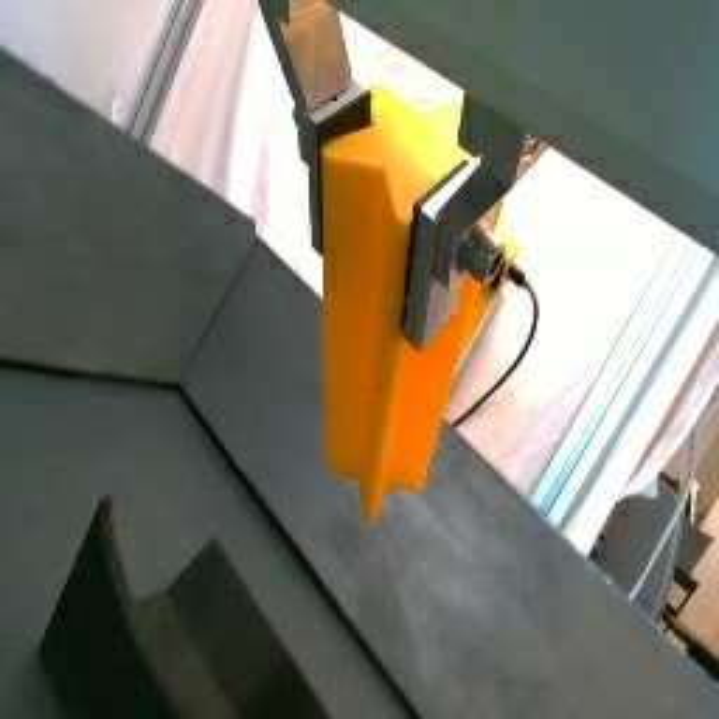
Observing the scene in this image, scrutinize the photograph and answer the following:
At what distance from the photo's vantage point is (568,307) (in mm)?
553

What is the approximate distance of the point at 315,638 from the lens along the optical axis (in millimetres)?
363

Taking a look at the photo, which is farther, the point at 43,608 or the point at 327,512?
the point at 327,512

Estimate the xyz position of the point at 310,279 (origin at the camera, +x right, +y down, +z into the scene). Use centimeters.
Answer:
(-6.8, -10.5, 74.4)

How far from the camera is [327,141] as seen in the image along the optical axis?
13.0cm

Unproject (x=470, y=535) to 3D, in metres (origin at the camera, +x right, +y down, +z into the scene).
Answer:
(0.119, 0.129, 0.439)

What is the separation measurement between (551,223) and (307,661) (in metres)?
0.493

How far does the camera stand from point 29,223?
1.255 ft

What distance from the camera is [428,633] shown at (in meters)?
0.389

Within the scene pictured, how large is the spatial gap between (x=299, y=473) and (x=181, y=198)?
0.963ft

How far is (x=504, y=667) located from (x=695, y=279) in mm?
376

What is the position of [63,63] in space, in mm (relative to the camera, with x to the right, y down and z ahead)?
(-554, -433, 838)

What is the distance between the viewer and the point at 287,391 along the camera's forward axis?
51.6 cm

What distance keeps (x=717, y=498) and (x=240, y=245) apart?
14.725 feet

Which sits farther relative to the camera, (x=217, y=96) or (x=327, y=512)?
(x=217, y=96)

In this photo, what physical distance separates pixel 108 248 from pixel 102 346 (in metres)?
0.077

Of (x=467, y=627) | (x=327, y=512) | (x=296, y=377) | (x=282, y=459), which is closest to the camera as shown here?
(x=467, y=627)

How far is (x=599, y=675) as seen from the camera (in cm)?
38.0

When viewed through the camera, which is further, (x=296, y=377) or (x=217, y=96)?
(x=217, y=96)

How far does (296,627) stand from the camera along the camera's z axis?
1.173ft

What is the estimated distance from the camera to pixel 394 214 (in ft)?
0.396

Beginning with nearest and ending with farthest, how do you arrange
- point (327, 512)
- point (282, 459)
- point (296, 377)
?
point (327, 512)
point (282, 459)
point (296, 377)

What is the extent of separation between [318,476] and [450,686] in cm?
19.0
